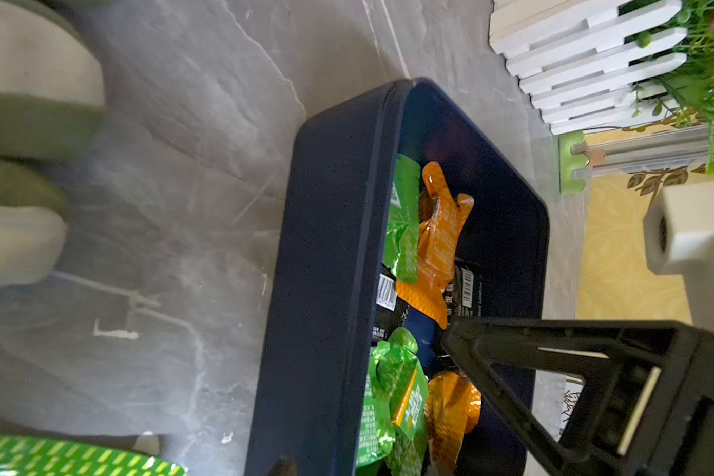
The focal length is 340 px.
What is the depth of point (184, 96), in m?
0.12
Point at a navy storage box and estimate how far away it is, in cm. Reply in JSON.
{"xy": [383, 122], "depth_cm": 12.4}
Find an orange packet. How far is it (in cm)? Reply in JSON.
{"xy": [438, 229], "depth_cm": 21.8}
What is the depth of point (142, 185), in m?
0.12
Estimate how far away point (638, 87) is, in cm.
33.0
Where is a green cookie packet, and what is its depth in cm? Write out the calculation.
Location: (400, 375)
Edges: (391, 336), (415, 433)
Size in pixels = √((415 - 391)² + (433 - 336)²) = 100 px
True size ≈ 5.6 cm
Distance = focal length · true size / size in pixels = 340 · 5.6 / 100 = 19.0 cm
